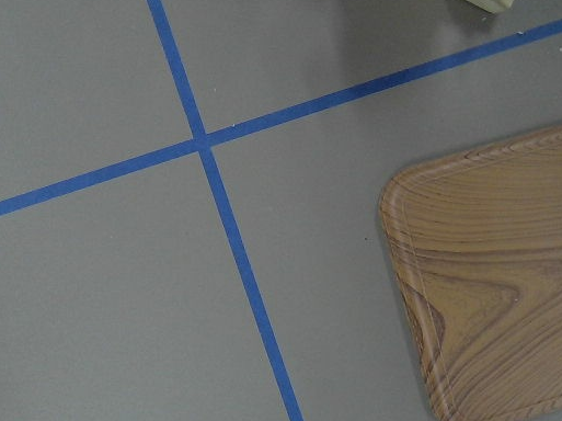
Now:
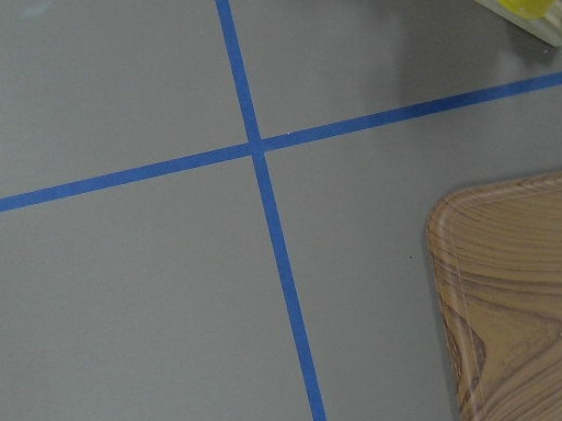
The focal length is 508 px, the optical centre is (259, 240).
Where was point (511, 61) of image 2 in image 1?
[450, 32]
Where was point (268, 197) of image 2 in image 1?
[220, 193]
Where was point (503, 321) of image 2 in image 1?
[459, 293]
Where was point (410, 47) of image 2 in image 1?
[349, 26]
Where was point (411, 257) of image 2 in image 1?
[366, 238]
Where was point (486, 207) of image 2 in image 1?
[436, 183]
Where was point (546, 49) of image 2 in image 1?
[484, 17]
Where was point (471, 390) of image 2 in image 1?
[433, 362]
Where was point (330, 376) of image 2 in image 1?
[297, 362]
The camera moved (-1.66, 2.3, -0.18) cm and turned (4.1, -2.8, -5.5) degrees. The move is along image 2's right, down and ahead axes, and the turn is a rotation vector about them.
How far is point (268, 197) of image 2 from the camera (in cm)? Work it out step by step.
Same point in image 1: (220, 193)
Lens distortion: small
Without the rotation = (220, 193) rotated by (-4.1, 2.8, 5.5) degrees = (248, 227)
Shift in y = 227 - 197 = 30 px
Pixels from centre = 227 - 240 = -13 px
Depth = (focal length × move down - pixels from centre × move ahead) / shift = (508 × 2.3 - (-13) × (-0.18)) / 30 = (1168.4 - 2.34) / 30 = 1166.06 / 30 = 38.9 cm
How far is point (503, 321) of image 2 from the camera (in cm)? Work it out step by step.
Same point in image 1: (459, 293)
Lens distortion: small
Without the rotation = (459, 293) rotated by (-4.1, 2.8, 5.5) degrees = (483, 352)
Shift in y = 352 - 321 = 31 px
Pixels from centre = 352 - 240 = 112 px
Depth = (focal length × move down - pixels from centre × move ahead) / shift = (508 × 2.3 - 112 × (-0.18)) / 31 = (1168.4 - (-20.16)) / 31 = 1188.56 / 31 = 38.3 cm
